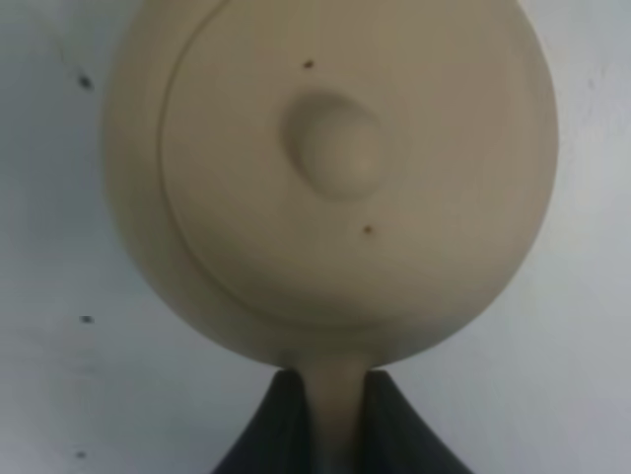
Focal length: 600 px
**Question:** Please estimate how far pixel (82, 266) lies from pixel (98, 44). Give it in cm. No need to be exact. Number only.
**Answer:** 7

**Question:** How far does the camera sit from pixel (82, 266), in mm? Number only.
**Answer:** 199

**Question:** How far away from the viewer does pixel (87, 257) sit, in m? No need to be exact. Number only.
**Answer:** 0.20

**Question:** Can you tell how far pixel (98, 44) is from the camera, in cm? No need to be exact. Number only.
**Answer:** 17

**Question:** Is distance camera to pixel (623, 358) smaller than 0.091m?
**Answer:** no

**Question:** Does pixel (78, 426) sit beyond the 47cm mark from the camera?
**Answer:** no

